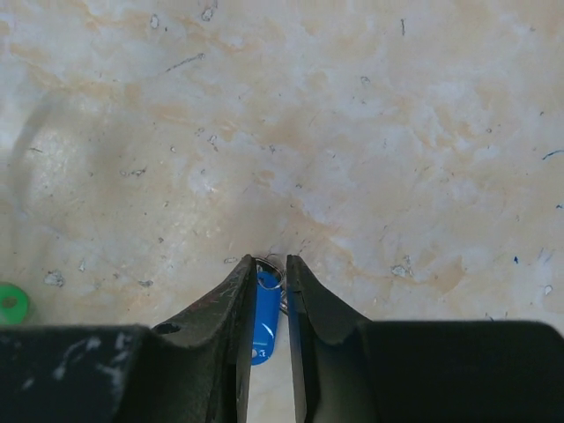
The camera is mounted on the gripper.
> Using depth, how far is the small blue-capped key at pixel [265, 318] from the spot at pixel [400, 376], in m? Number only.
0.143
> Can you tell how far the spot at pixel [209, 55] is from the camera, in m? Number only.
0.159
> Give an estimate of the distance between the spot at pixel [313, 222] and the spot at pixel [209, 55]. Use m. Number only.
0.093
